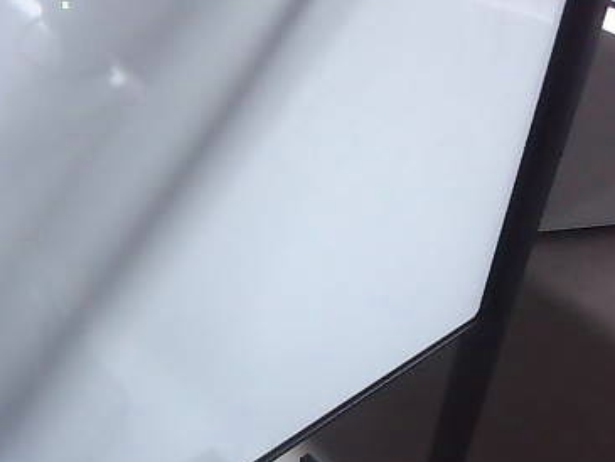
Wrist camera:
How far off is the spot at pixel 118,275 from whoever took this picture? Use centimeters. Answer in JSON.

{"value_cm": 42.3}

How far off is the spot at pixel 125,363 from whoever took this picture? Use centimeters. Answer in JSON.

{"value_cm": 46.3}

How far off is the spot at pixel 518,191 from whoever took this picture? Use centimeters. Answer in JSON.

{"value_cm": 70.5}

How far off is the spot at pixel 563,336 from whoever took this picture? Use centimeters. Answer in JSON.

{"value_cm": 174.9}

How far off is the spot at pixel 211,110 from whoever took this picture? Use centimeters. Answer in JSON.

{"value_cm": 40.8}

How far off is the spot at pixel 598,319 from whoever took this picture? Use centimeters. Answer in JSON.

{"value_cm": 179.1}

